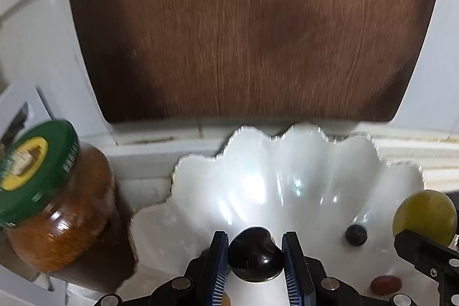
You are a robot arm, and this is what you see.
### Would you mind estimating how wide the dark plum at 255,255 is?
2.6 cm.

### Which object, the small dark berry at 356,235 or the dark plum at 255,255, has more distance to the camera?
The small dark berry.

### What's the depth to the white scalloped bowl at 297,161?
23.7 cm.

### Estimate, in the real 3D scene, the distance from the white scalloped bowl at 297,161 to the dark plum at 255,255.
14.2 cm.

